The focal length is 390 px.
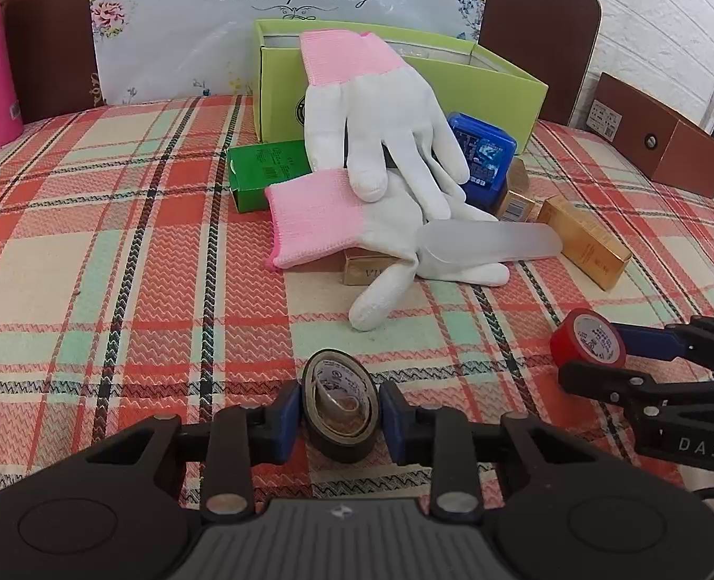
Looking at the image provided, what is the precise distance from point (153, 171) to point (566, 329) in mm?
308

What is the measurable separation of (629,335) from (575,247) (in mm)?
92

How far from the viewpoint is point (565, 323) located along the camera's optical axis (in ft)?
0.646

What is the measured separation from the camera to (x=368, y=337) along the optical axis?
194 millimetres

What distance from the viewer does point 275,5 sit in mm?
351

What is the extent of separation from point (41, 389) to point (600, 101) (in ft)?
2.505

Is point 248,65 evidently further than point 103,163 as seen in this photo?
Yes

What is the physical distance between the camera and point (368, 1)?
0.368 m

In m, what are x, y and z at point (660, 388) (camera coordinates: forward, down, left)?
(0.126, 0.041, -0.130)

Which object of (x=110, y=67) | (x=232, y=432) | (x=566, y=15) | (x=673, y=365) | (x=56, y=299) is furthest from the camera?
(x=566, y=15)

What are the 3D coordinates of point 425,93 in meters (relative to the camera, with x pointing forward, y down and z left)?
(0.257, -0.142, -0.051)

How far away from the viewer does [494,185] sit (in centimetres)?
27.5

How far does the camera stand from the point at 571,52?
0.447 m

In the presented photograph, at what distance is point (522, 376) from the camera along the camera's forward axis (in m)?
0.189

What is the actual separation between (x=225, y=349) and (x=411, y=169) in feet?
0.515

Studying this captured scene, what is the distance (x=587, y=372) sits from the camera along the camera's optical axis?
16.8cm

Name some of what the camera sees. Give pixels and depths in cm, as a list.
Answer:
- red tape roll (588, 343): 18.8 cm
- black tape roll (340, 406): 14.0 cm
- small green box (268, 170): 25.4 cm
- lime-green open box (482, 91): 31.4 cm

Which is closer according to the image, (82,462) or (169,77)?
(82,462)
